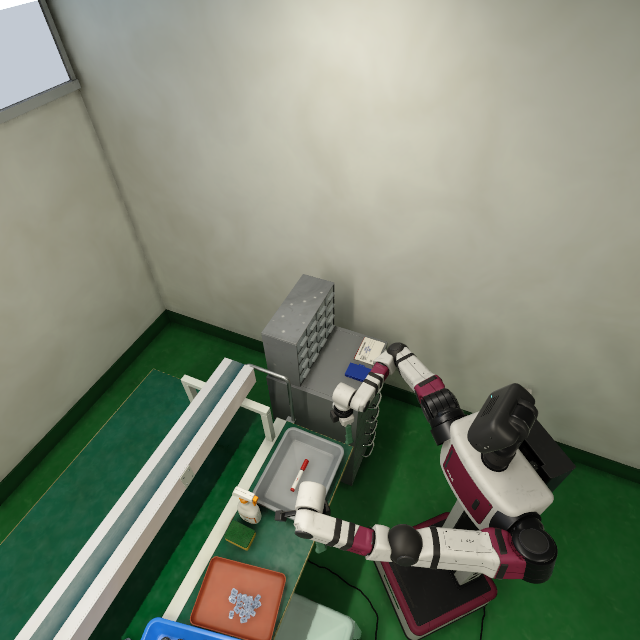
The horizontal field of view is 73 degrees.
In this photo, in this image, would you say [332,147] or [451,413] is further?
[332,147]

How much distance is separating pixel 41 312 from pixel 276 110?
5.346 ft

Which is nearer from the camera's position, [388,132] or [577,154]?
[577,154]

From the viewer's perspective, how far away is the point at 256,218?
223.6cm

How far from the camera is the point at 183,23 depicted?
5.529 feet

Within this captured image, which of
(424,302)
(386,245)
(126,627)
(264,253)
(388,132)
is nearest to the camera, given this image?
(126,627)

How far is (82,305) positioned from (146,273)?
20.66 inches

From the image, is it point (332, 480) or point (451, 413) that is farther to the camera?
point (332, 480)

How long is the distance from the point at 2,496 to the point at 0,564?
1093 millimetres

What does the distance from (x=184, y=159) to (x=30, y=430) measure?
1.75m

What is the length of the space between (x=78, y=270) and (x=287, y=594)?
6.578 ft

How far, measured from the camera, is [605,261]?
1642 mm

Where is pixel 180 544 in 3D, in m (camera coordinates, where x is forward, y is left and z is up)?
(1.541, 0.499, -0.804)

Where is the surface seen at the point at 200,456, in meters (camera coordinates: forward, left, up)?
(1.471, 0.408, -0.466)

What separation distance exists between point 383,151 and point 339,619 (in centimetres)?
180.9

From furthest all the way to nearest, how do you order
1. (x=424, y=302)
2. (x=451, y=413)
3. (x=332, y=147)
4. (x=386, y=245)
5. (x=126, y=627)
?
(x=424, y=302) → (x=386, y=245) → (x=332, y=147) → (x=126, y=627) → (x=451, y=413)

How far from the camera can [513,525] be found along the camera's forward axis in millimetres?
1013

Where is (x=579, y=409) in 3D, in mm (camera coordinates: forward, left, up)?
(2219, -1338, -461)

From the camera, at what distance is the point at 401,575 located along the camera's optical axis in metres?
1.90

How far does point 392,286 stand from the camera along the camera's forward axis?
85.46 inches

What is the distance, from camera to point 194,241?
2572 mm

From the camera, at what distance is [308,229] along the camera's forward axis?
214.2 centimetres

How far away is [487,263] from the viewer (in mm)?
1858
